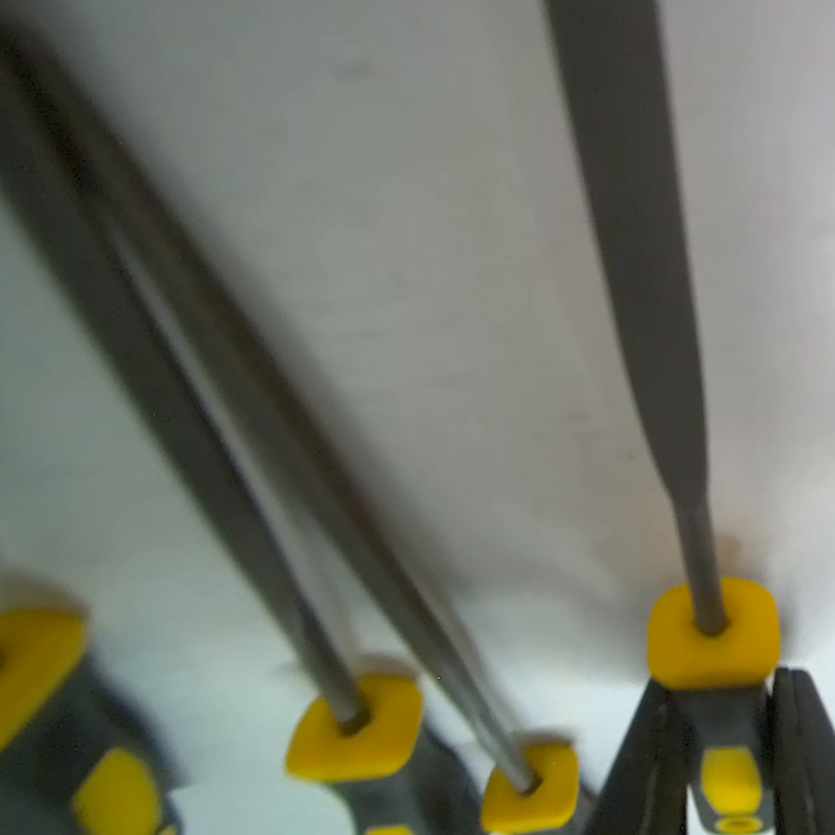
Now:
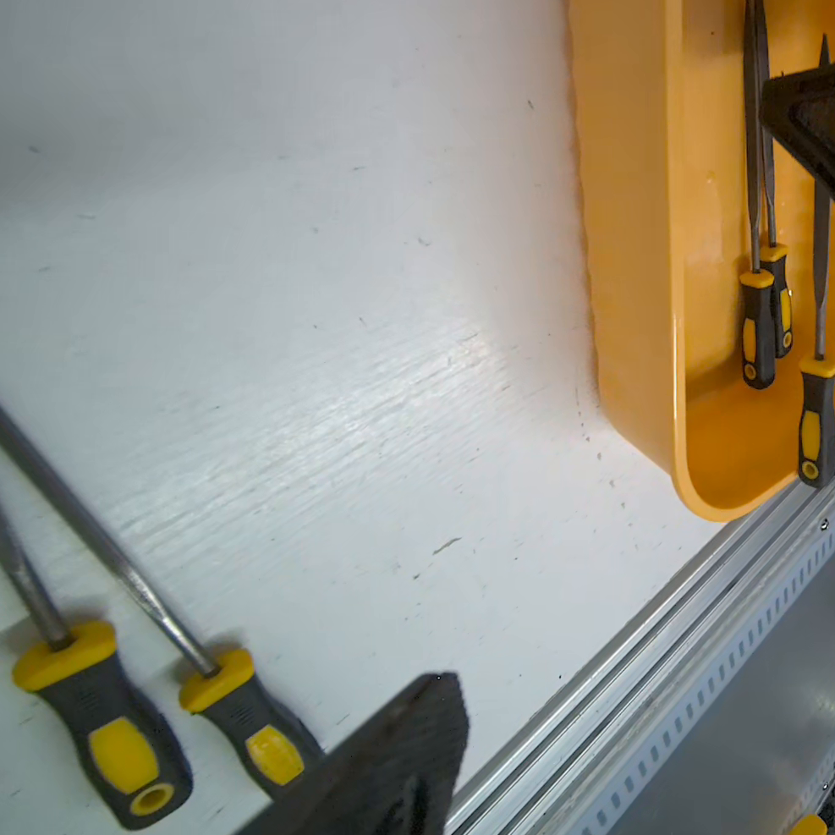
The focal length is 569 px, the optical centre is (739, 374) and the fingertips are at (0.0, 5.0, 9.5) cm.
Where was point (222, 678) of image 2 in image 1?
[536, 807]
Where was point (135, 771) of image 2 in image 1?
out of view
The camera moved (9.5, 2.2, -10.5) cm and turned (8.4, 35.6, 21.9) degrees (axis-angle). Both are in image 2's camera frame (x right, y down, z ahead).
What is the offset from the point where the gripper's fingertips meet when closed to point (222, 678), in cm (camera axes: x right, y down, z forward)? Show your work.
In image 1: (536, 807)
Lens distortion: small
Without the rotation = (536, 807) rotated by (-8.4, -35.6, -21.9) degrees = (241, 1412)
Disparity in y = 1412 - 678 = 734 px
Pixels from centre = 1412 - 374 = 1038 px
Depth = (focal length * move down - pixels from centre * move ahead) / disparity = (569 * 2.2 - 1038 * (-10.5)) / 734 = (1251.8 - (-10899)) / 734 = 12150.8 / 734 = 16.6 cm
Right of the camera: about -15.1 cm
Down from the camera: about 8.3 cm
Offset = (right, down, depth) - fingertips = (-15.1, 8.3, 16.6) - (0.0, 5.0, 9.5) = (-15.1, 3.3, 7.1) cm
If I closed now, would that point be between the fingertips? no
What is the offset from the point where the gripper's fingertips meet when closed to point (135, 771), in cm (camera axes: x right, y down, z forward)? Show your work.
In image 1: out of view, so can't triangulate
Depth by eye: about 15.2 cm
Right of the camera: about -16.2 cm
Down from the camera: about 10.0 cm
Offset = (right, down, depth) - fingertips = (-16.2, 10.0, 15.2) - (0.0, 5.0, 9.5) = (-16.2, 5.0, 5.7) cm
If I closed now, would that point be between the fingertips? no
